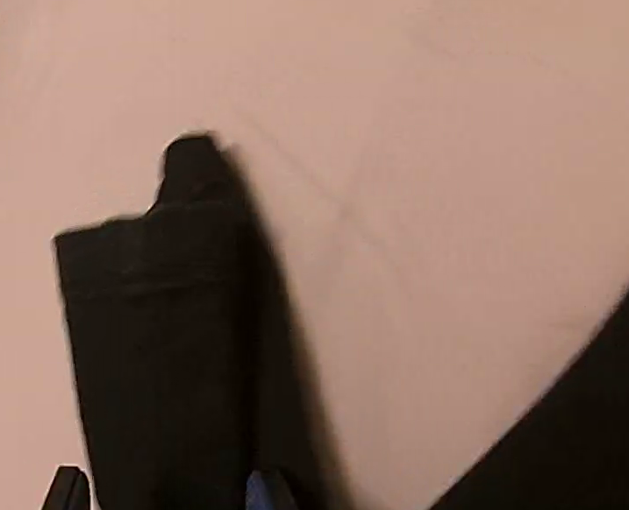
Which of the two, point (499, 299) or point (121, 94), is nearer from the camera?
point (499, 299)

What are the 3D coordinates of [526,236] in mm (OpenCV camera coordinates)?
(39, -5, 94)

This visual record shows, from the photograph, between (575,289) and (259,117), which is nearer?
(575,289)

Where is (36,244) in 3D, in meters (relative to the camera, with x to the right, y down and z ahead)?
(-0.129, -0.008, 0.229)

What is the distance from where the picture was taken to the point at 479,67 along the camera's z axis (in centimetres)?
10.8

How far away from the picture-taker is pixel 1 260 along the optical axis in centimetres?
25.6

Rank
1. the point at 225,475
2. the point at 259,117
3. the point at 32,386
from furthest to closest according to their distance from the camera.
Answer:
the point at 32,386 > the point at 259,117 > the point at 225,475

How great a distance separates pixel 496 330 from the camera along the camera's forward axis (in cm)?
9.3

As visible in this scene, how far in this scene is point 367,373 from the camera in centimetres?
10.7

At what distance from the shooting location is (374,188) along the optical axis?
0.12m

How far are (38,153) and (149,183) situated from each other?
0.406 feet

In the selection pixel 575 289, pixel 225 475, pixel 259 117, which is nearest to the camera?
pixel 575 289

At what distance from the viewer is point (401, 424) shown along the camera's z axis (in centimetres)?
9.9

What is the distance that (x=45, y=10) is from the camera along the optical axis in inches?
12.87

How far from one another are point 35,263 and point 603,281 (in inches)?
8.93

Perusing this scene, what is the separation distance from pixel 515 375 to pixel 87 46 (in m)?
0.25

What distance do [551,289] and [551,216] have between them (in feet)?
0.04

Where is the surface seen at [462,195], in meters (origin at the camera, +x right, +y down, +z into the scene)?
(0.030, -0.012, 0.104)

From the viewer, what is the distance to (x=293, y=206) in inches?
5.19

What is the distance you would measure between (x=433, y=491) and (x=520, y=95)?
0.08 metres

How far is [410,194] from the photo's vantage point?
111mm

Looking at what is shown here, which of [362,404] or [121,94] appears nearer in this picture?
[362,404]

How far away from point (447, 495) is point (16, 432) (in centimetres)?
19.5
